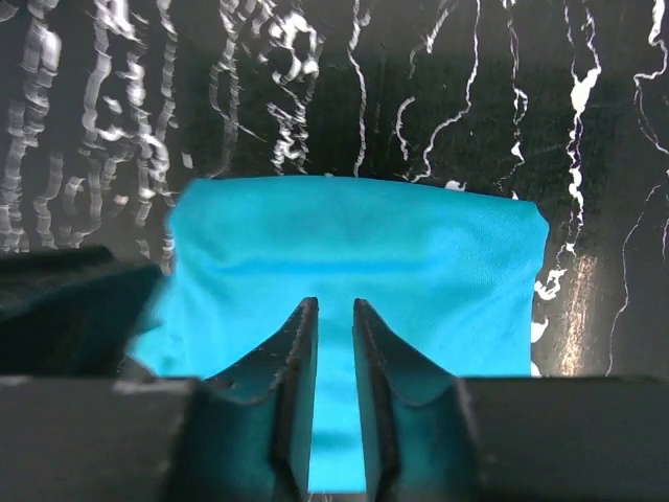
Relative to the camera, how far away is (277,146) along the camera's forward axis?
11.02 inches

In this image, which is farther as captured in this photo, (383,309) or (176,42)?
(176,42)

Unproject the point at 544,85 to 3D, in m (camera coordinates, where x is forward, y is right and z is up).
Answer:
(0.256, 0.130, 0.107)

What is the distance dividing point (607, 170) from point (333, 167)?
0.573 ft

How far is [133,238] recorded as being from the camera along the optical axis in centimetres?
30.0

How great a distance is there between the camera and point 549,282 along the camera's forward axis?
0.267m

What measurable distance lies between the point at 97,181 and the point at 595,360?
37.0cm

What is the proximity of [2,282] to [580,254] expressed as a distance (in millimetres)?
291

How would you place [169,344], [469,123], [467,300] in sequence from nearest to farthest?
1. [467,300]
2. [469,123]
3. [169,344]

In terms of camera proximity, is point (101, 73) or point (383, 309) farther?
point (101, 73)

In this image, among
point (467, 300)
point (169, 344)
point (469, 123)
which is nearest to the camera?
point (467, 300)

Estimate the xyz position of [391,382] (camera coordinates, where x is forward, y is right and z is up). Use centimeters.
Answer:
(7.5, 1.0, -2.3)

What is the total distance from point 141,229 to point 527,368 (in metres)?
0.281

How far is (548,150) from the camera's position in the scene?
259 mm

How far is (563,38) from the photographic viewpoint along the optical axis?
0.252 meters

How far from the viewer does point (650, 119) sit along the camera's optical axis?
25.0 centimetres

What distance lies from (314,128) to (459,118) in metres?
0.095

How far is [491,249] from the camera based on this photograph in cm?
22.9

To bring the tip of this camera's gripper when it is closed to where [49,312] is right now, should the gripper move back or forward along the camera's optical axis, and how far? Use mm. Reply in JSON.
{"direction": "back", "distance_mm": 33}

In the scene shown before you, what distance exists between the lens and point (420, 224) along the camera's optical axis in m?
0.238

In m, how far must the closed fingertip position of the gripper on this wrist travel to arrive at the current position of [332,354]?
0.119

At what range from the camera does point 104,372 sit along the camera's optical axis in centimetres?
13.8

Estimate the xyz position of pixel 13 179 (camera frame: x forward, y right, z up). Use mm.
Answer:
(307, -247, 58)

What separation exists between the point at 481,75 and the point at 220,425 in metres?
0.279

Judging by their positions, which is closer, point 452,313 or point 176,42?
point 452,313

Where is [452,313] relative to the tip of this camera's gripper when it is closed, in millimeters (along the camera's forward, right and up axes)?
(90, 68, -14)

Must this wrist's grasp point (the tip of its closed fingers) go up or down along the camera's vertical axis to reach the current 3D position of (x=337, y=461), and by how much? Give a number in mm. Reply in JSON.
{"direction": "down", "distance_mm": 116}
